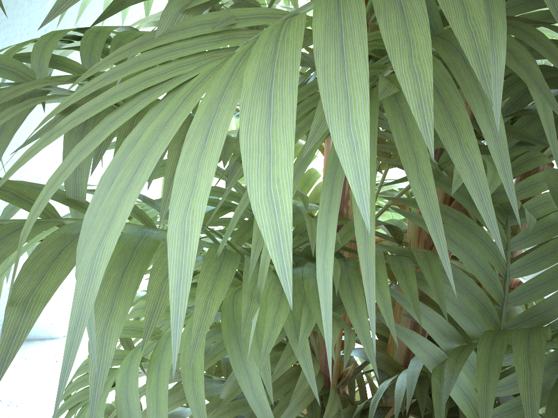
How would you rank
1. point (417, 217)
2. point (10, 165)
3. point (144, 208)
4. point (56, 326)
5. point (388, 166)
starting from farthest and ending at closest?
point (56, 326) → point (10, 165) → point (388, 166) → point (144, 208) → point (417, 217)

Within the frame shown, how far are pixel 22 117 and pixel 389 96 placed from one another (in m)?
0.16

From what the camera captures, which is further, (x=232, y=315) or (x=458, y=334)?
(x=458, y=334)

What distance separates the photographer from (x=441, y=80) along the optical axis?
201mm

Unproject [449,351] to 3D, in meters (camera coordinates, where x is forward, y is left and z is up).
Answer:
(0.30, -0.11, -0.09)

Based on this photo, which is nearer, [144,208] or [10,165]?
[144,208]

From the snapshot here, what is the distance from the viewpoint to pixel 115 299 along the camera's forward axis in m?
0.19

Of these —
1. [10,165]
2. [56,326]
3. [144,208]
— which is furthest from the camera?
[56,326]

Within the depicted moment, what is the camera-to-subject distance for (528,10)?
0.36 metres

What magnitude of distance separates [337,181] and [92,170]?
0.11 meters

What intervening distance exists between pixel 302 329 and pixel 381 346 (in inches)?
7.8

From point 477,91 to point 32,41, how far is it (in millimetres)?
230

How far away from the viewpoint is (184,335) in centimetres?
25

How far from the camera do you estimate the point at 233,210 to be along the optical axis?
0.34 metres

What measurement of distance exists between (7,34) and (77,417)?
109 centimetres

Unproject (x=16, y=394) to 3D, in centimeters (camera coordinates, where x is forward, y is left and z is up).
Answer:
(167, 91, -64)

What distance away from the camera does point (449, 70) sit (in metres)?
0.35

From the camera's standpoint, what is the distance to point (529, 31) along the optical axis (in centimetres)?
22

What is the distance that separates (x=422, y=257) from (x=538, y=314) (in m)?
0.09

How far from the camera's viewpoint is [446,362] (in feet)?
0.87

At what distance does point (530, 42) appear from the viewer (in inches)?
8.5

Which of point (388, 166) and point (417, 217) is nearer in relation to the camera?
point (417, 217)

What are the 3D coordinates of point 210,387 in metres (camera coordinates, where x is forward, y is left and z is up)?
(0.39, 0.06, -0.14)
